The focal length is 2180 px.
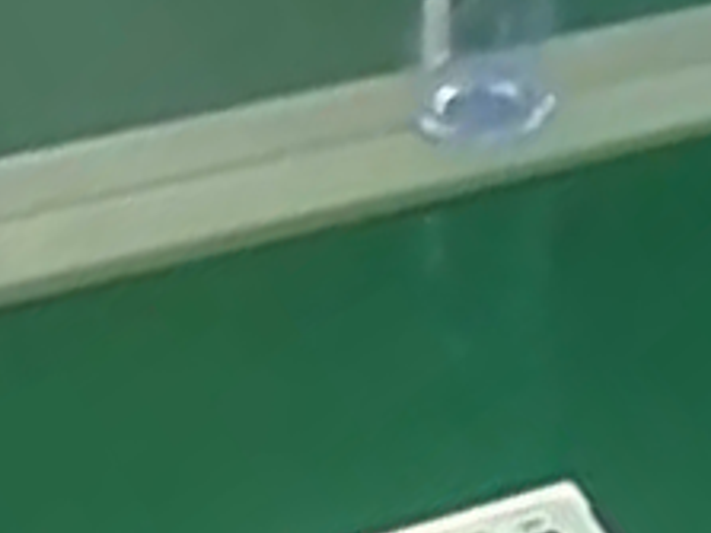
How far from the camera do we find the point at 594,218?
148.9 centimetres

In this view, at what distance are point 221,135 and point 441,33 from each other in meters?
0.106

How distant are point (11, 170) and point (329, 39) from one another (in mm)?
301

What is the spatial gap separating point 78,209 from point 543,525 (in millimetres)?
412

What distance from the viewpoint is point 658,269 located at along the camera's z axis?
1513 millimetres

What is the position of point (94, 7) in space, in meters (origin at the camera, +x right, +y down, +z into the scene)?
(-0.129, -0.127, 1.073)

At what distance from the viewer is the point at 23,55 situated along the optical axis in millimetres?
1078

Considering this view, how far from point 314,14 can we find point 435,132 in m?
0.254

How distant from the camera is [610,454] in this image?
157.7cm

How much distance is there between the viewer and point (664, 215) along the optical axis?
1492 millimetres

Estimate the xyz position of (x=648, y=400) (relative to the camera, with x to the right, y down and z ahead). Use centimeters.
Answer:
(21.0, 9.6, 155.9)

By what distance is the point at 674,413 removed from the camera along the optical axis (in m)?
1.559

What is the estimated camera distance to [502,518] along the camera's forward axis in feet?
1.356

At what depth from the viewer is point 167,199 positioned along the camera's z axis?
2.617 ft

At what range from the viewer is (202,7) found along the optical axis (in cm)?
107.3

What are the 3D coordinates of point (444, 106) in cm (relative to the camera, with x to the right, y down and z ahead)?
(3.5, -6.2, 84.7)
